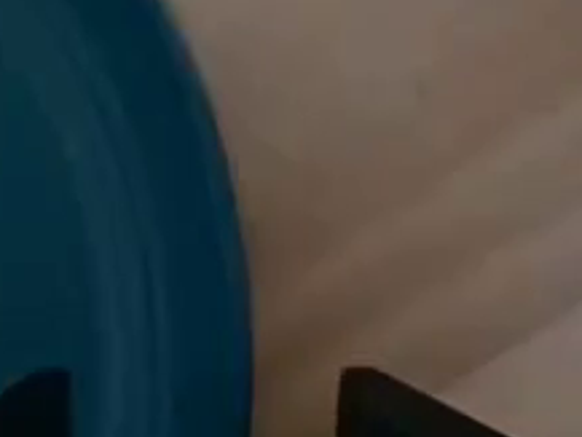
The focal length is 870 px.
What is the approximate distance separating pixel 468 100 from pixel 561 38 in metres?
0.015

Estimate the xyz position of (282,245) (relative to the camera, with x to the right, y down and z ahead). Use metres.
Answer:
(-0.002, 0.004, 0.124)

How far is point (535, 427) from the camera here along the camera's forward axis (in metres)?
0.121

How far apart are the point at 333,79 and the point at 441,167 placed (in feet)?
0.063

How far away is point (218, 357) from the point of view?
11.4 cm

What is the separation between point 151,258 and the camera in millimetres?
118

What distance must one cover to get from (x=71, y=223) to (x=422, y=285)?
1.95 inches

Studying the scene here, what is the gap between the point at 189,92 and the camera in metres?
0.117

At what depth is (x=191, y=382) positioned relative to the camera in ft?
0.376

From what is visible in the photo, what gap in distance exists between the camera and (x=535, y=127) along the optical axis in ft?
0.416

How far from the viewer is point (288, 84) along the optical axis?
0.127 meters

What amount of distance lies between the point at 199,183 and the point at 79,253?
20 mm

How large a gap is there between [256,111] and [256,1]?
0.016 metres

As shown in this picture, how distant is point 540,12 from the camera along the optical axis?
0.129 m

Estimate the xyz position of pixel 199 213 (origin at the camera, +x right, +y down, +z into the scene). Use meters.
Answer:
(-0.013, -0.001, 0.117)

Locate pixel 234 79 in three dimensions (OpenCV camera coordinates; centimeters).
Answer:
(-0.9, -2.0, 12.7)

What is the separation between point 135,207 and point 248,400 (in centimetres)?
3.0

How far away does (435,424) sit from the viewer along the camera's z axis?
0.294ft
